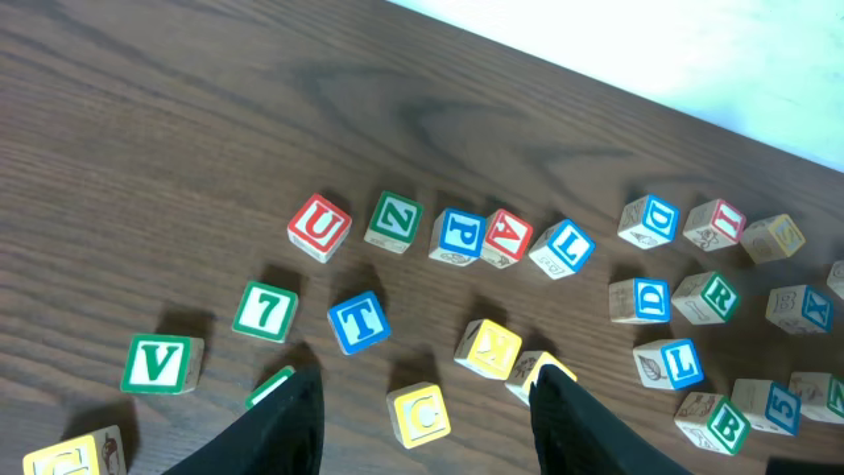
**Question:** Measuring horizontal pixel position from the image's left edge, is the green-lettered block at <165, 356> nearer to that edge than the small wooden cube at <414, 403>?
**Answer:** yes

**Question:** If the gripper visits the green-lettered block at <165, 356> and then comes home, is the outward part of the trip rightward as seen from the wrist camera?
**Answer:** no

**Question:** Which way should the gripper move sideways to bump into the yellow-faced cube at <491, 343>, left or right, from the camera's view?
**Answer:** right

